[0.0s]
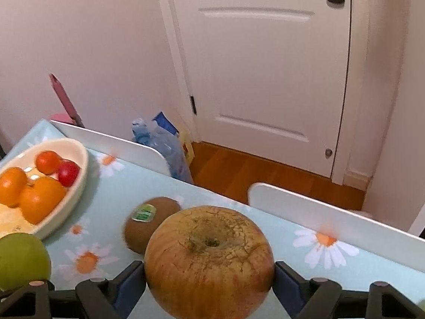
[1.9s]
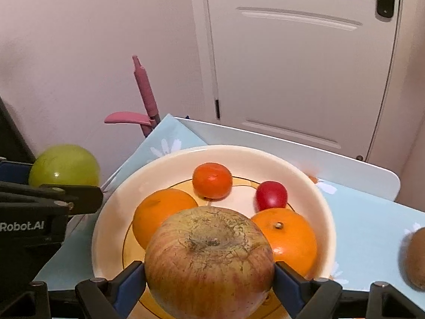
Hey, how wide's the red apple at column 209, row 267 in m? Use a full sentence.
The red apple at column 209, row 267 is approximately 0.060 meters in width.
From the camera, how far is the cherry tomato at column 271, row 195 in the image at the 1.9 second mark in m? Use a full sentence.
The estimated depth of the cherry tomato at column 271, row 195 in the image at the 1.9 second mark from the camera is 0.246 meters.
